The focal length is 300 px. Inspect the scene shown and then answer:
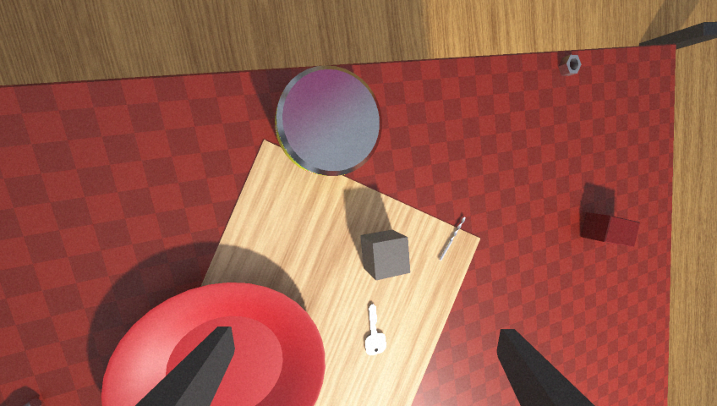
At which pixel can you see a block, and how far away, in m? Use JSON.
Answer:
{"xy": [610, 229], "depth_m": 0.353}

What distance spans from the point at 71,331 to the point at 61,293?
30 mm

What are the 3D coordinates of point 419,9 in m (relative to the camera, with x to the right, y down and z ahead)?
(0.239, -0.755, 1.177)

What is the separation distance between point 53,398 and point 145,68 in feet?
3.256

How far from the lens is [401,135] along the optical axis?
291 millimetres

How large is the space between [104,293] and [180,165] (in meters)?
0.113

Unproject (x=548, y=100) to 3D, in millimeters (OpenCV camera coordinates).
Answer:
(215, -116, 341)

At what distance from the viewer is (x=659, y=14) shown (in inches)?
62.26

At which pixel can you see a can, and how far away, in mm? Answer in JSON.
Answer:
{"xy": [328, 121], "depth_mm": 233}

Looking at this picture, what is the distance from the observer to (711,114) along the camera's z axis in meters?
1.811

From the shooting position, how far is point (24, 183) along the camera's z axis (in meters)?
0.209

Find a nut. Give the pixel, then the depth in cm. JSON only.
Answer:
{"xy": [569, 65], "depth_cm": 33.2}

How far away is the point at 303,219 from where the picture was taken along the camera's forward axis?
27.0 cm

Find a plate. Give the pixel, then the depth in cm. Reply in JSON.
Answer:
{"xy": [259, 362], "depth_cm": 26.9}

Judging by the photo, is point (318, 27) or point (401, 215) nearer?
point (401, 215)

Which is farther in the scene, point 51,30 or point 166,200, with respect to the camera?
point 51,30

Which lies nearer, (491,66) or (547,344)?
(491,66)

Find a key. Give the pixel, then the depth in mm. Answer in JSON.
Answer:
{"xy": [374, 336], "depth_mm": 302}

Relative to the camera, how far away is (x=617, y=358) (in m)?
0.432

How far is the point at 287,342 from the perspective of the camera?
0.890 ft

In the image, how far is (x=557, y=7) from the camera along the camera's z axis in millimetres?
1377

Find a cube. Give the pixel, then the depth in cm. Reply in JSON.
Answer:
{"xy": [385, 254], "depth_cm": 26.2}

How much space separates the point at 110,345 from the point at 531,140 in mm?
443
